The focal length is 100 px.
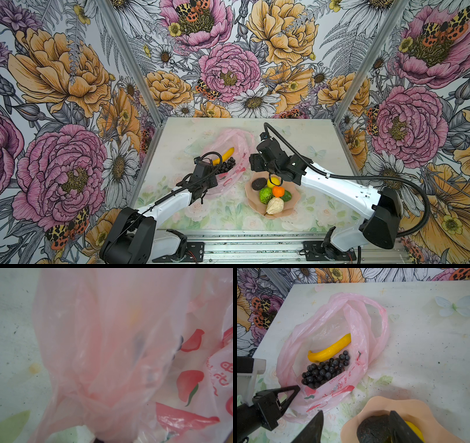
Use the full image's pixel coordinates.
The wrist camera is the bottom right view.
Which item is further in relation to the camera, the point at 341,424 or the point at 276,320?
the point at 276,320

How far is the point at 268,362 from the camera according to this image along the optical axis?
434 mm

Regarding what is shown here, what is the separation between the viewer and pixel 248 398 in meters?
0.194

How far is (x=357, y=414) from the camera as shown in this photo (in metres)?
0.276

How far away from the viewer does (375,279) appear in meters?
0.444

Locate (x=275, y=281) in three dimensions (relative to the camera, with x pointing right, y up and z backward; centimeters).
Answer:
(-43.3, 38.3, -58.2)

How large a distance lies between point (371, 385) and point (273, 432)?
350 millimetres

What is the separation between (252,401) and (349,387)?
0.197 metres

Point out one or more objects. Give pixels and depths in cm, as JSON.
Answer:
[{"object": "yellow banana", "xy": [330, 349], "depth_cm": 33.1}]

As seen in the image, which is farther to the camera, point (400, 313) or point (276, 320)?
point (276, 320)

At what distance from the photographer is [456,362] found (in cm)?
26.3

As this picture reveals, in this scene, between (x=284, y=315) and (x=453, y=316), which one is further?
(x=284, y=315)

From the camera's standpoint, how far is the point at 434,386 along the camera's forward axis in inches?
10.03

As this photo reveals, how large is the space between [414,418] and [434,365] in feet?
0.503

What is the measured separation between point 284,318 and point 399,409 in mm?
613

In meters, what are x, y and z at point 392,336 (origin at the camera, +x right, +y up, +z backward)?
(0.136, 0.061, -0.337)

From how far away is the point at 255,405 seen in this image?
0.195 metres

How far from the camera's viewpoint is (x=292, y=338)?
0.270 m
